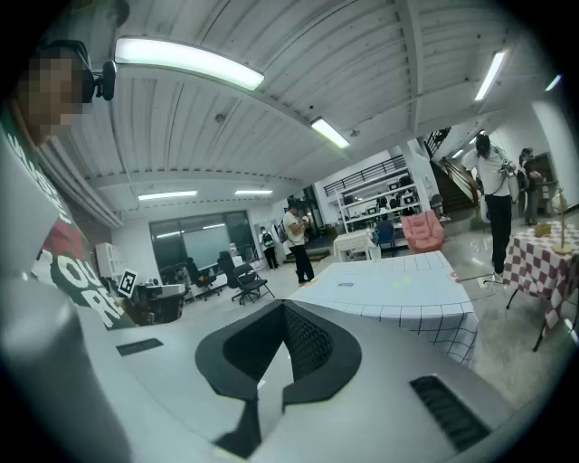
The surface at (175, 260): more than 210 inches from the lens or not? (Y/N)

N

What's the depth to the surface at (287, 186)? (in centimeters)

509.3 centimeters

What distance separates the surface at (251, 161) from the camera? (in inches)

112.3 inches

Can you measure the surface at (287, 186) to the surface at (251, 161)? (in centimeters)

238.6 centimeters

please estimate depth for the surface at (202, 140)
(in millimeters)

1751 millimeters

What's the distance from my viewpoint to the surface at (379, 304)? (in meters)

0.461 meters

